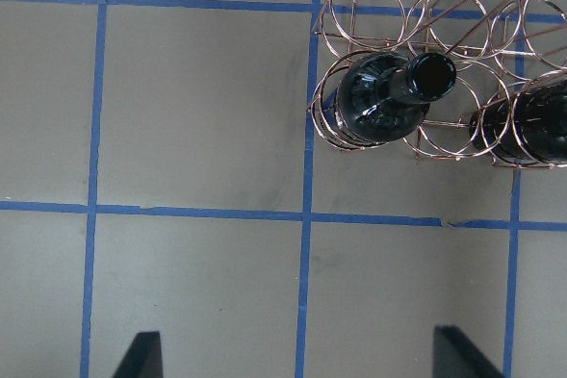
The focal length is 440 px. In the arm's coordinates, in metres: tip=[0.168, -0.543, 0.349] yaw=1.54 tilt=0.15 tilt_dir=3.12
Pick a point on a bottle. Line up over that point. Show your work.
Bottle: at (386, 92)
Going straight down, the gripper lands at: (274, 243)
Gap right in the image ~ 0.075 m
Gap up in the image ~ 0.122 m
Image right, in the arm's axes = (cos(yaw), sin(yaw)) = (cos(1.54), sin(1.54)) = (0.031, 1.000)
Image up, in the arm's axes = (-sin(yaw), cos(yaw)) = (-1.000, 0.031)
Move = gap right * image right + gap up * image up = 0.075 * (0.031, 1.000) + 0.122 * (-1.000, 0.031) = (-0.120, 0.079) m
Goal = tip + move = (0.168, -0.543) + (-0.120, 0.079) = (0.048, -0.464) m
Distance to move = sqrt((-0.120)**2 + 0.079**2) = 0.144 m
Already lined up (within 0.02 m)? 0.144 >= 0.02, so no
